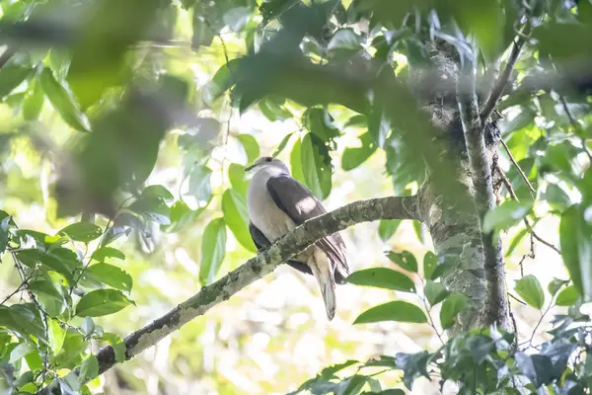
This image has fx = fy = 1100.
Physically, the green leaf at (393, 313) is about 0.15 m in length.
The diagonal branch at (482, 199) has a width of 0.04 m.
